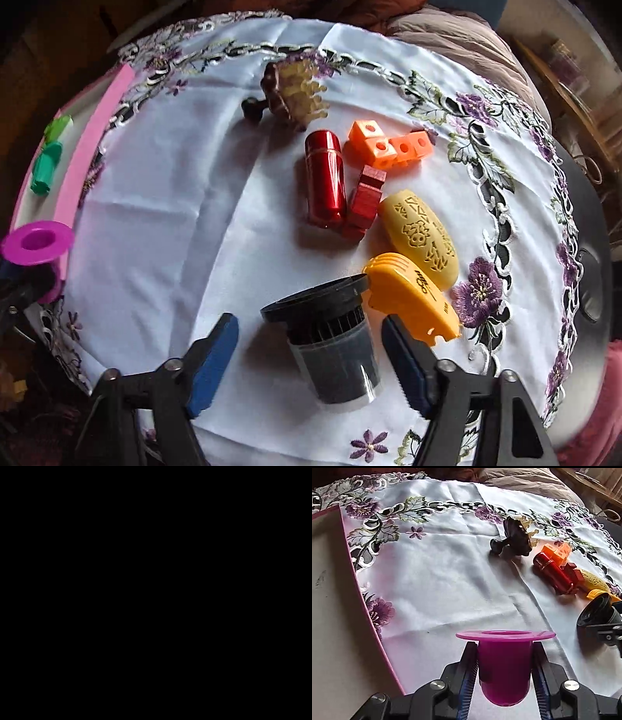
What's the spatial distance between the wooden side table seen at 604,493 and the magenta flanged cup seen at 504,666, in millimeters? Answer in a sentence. It comes to 1209 mm.
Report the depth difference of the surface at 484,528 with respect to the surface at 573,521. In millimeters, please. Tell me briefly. Estimated -129 mm.
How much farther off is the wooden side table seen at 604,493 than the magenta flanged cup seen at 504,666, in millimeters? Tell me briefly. Around 734 mm deeper.
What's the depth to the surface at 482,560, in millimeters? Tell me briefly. 267 mm, roughly.
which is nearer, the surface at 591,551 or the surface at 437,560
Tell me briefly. Closer: the surface at 437,560
